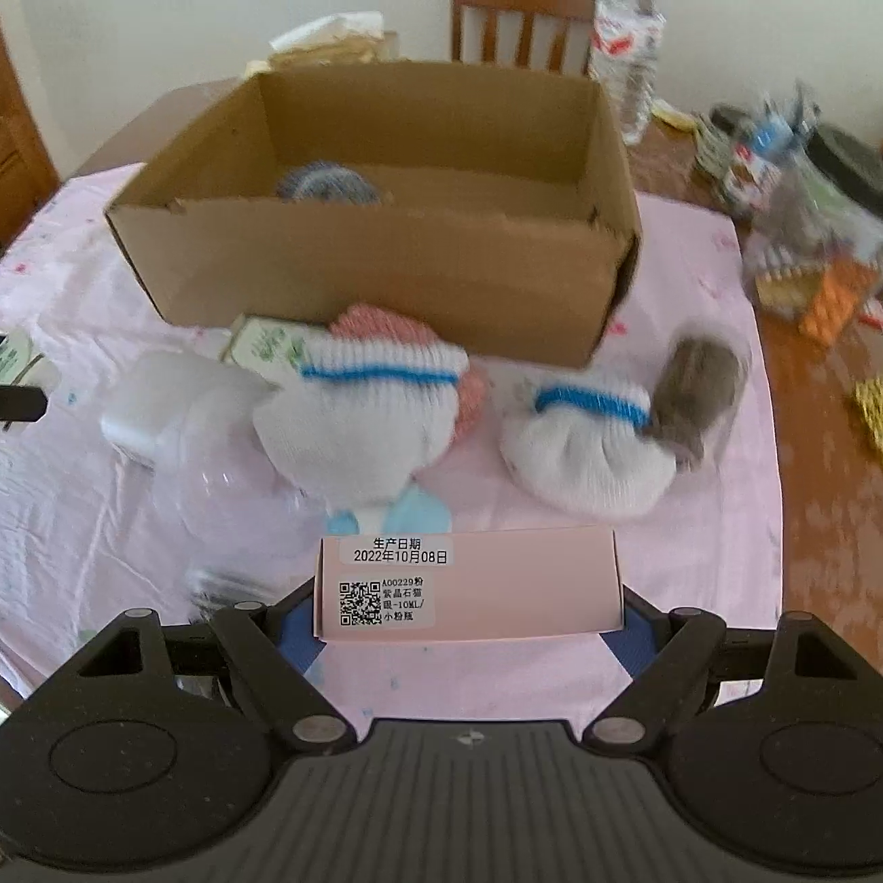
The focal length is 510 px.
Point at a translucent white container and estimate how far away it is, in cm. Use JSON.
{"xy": [161, 401], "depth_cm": 22.6}
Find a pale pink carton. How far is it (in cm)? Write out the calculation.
Pixel: (467, 585)
Endpoints: (317, 593), (620, 579)
Apparent size = sqrt((620 - 317)^2 + (593 - 579)^2) = 303 px
Real size ≈ 7.2 cm
Depth = focal length * real size / apparent size = 510 * 7.2 / 303 = 12.1 cm
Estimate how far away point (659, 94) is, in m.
0.989
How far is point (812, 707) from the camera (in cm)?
5.3
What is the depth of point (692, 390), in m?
0.246
